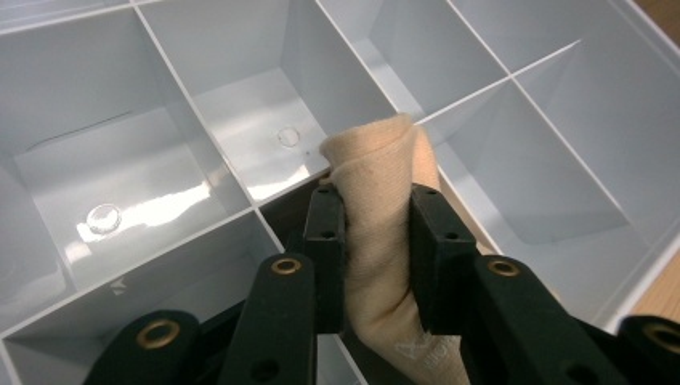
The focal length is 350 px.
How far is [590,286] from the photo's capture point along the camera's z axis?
0.364 ft

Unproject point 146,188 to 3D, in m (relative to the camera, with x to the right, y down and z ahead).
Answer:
(-0.081, -0.002, 0.145)

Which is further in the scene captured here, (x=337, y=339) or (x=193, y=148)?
(x=193, y=148)

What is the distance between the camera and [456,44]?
0.163 m

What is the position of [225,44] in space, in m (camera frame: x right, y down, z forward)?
(-0.049, -0.064, 0.148)

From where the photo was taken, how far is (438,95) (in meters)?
0.185

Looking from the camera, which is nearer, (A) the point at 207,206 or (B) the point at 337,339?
(B) the point at 337,339

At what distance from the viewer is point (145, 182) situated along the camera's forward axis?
5.74 inches

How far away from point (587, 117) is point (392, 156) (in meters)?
0.156

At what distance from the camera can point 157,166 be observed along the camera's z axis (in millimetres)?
149

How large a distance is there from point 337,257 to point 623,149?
177 mm

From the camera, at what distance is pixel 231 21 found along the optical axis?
0.139m

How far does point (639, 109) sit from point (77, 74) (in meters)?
0.239

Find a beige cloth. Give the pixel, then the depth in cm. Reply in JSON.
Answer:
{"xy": [384, 199], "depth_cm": 8.8}

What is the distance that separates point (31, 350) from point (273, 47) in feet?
0.470

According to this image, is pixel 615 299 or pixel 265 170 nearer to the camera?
pixel 615 299

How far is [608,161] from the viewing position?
7.07 inches

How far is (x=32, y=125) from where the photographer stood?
0.129 meters
